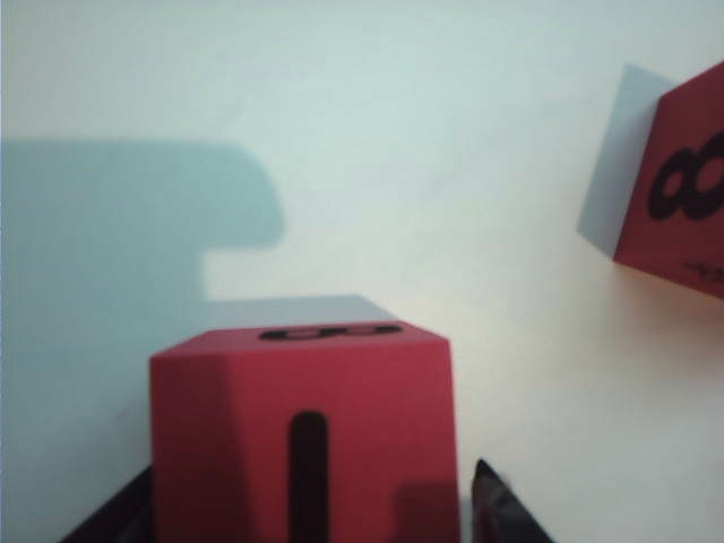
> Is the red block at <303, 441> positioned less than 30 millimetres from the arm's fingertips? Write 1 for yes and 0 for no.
1
